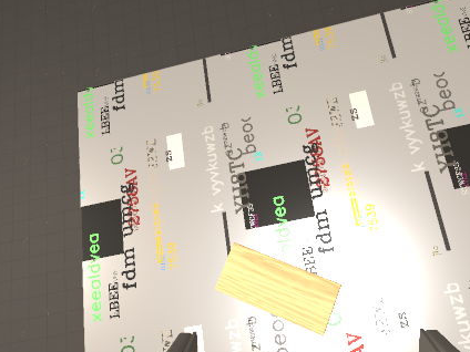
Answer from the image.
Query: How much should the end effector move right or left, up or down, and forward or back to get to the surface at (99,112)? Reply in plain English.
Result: Relative to the jaws and in their own frame, the surface at (99,112) is 207 millimeters left, 112 millimeters up and 268 millimeters forward.
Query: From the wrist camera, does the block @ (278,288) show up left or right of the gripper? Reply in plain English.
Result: The block @ (278,288) lies to the gripper's left.
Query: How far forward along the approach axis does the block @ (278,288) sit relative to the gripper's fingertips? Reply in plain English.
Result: Along the gripper's pointing direction, the block @ (278,288) lies ahead of the fingertips by 141 millimeters.
